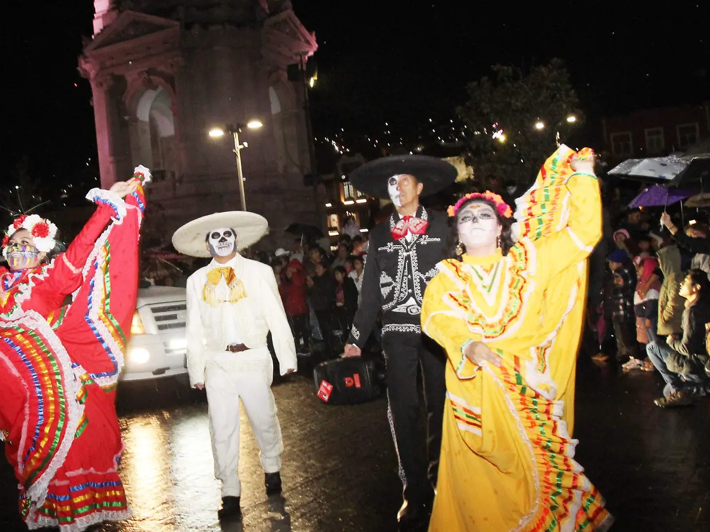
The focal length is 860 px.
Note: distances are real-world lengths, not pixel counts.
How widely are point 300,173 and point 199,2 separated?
7.80 meters

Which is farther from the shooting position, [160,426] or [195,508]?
[160,426]

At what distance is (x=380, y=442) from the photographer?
25.0 ft

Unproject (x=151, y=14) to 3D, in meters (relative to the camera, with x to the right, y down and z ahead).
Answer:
(-7.87, -9.72, 32.73)

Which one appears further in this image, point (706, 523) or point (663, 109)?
point (663, 109)

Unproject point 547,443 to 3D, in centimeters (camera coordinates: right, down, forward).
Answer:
(89, 83, 409)

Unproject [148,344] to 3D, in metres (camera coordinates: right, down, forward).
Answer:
(-2.63, 1.00, 10.72)

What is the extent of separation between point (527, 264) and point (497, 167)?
1344 inches

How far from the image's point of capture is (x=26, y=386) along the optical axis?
512cm

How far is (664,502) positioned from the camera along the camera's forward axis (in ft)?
18.3

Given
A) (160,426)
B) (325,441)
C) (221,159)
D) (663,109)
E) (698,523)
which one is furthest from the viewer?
(663,109)

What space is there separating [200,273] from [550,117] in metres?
32.8

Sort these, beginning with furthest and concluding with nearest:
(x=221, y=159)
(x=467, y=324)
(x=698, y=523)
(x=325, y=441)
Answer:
(x=221, y=159) → (x=325, y=441) → (x=698, y=523) → (x=467, y=324)

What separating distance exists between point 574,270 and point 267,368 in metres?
2.69

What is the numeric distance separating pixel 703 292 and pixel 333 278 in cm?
770

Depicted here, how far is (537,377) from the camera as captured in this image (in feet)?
13.5

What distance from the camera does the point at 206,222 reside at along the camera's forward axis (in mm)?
6170

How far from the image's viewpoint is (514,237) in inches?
177

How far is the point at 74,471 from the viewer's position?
5054 mm

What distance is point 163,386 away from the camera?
12.4 meters

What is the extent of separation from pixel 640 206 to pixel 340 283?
5526mm

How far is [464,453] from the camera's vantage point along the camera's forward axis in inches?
161

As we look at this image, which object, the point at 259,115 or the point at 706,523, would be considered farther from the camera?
the point at 259,115
